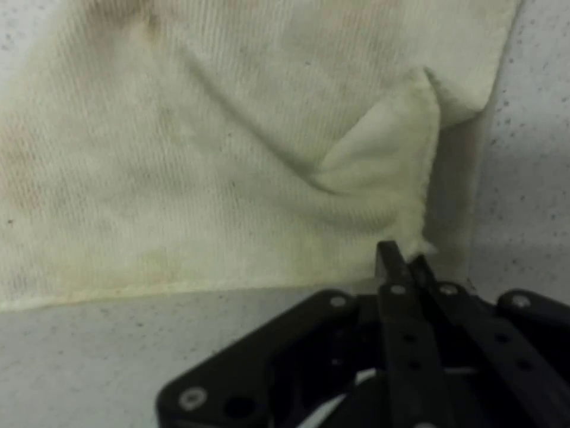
> Between pixel column 49, row 383 and pixel column 548, row 189, what's the distance, in centimeters? Digits only.
28.1
> Of pixel column 121, row 198 and pixel column 49, row 383, which sits deeper in the scene?
pixel column 49, row 383
> Pixel column 6, row 337 and pixel column 548, row 189: which of them is farther from the lens?
pixel column 6, row 337
